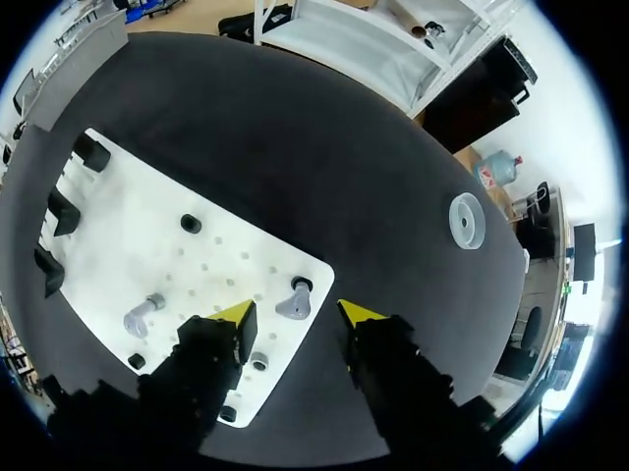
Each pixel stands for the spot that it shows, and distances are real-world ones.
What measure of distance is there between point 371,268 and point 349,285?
0.021 metres

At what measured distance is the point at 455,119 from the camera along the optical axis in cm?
91.4

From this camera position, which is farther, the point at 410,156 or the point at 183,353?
the point at 410,156

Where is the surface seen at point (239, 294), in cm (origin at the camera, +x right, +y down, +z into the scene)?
(-4.1, 4.3, 12.6)

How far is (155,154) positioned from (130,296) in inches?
4.54

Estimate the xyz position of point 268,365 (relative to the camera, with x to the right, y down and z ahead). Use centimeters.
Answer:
(-2.4, 9.6, 12.2)

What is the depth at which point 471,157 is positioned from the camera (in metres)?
1.229

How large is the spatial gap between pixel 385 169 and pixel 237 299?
157 mm

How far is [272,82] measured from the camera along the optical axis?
16.2 centimetres

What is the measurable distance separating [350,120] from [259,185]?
10.4 cm

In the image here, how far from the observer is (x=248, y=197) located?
0.142 metres

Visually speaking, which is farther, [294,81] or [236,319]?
[294,81]

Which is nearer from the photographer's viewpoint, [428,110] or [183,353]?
[183,353]

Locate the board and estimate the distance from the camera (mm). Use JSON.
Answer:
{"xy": [147, 255], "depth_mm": 117}

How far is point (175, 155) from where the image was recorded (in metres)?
0.136

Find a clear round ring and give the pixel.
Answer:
[466,220]

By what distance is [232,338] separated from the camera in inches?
3.04

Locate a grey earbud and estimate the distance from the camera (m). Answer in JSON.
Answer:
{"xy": [293, 304], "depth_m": 0.100}

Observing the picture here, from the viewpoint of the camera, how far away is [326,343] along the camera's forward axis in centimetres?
13.5

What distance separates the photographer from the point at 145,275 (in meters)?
0.115
